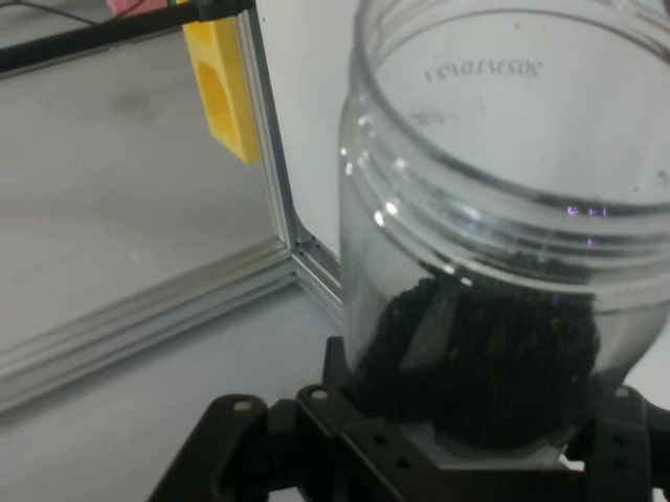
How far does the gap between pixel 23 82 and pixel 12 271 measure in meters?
0.99

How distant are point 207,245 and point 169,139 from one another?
47.0 centimetres

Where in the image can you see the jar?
[503, 260]

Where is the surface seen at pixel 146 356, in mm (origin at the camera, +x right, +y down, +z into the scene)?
(-269, 151, 905)

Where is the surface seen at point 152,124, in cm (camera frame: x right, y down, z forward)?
(-44.9, -30.9, 156.4)

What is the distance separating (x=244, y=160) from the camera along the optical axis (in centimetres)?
92.4

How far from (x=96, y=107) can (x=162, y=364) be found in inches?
40.78

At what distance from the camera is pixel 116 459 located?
769 mm

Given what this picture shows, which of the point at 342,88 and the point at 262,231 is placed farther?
the point at 262,231

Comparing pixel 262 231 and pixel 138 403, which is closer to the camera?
pixel 138 403

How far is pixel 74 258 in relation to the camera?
112.8cm

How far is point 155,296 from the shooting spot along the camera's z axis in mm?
917

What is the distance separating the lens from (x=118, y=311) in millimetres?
899

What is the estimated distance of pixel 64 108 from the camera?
66.65 inches

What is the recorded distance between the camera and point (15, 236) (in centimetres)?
120.4

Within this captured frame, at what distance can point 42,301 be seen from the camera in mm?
1039

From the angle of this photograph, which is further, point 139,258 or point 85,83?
point 85,83

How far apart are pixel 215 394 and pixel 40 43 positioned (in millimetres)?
462

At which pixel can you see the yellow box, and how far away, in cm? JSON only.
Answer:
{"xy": [222, 84], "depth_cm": 87.3}
